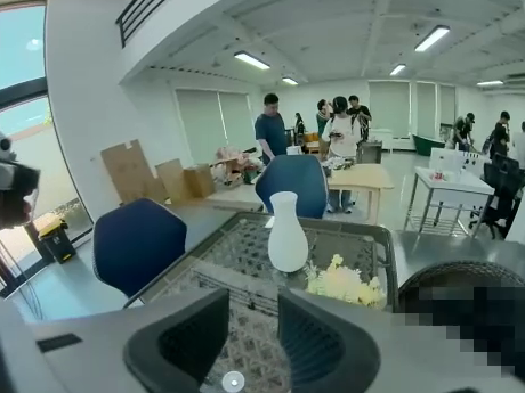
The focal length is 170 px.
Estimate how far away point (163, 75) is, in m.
2.849
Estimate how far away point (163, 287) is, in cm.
45.7
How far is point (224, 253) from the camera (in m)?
0.576
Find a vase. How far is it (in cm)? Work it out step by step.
Position in the image: (284, 234)
Edge pixels: (271, 232), (304, 232)
Apparent span = 304 - 271 = 33 px
Physical span ≈ 7.9 cm
Distance from the camera = focal length * physical span / apparent span = 170 * 7.9 / 33 = 40.7 cm
